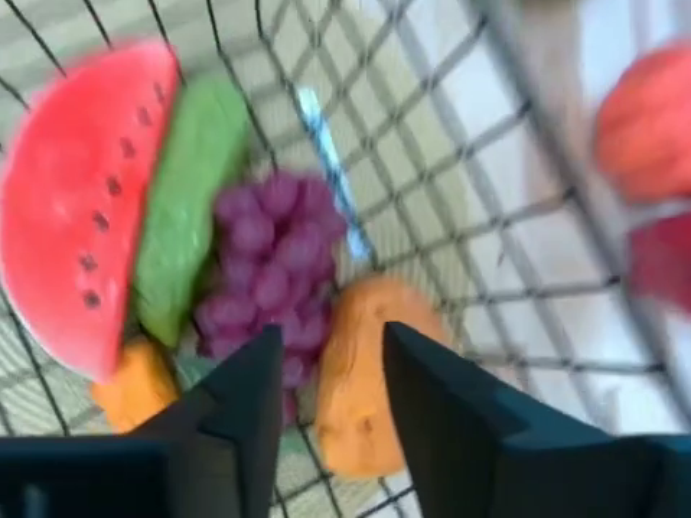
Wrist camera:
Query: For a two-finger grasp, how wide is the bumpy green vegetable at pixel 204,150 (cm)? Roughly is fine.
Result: 3 centimetres
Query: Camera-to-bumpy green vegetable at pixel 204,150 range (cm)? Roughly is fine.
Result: 21 centimetres
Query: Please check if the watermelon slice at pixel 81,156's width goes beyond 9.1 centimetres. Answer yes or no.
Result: no
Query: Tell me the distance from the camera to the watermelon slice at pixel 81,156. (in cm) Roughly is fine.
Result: 20 centimetres
